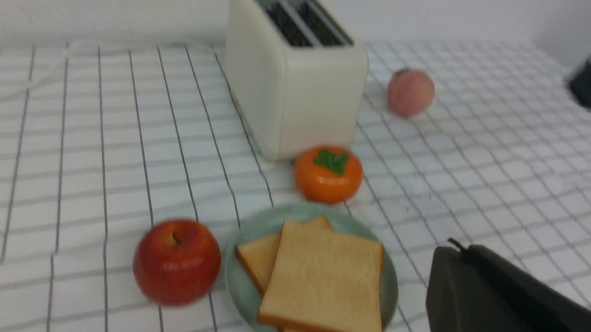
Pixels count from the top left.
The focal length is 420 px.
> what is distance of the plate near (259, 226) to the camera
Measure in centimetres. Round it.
49cm
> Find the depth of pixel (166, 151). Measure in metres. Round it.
0.57m
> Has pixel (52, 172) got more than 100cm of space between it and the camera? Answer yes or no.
No
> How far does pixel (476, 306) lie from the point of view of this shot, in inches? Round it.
3in
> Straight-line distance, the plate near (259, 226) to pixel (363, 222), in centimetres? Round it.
14cm
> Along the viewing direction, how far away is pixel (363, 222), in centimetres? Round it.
54cm
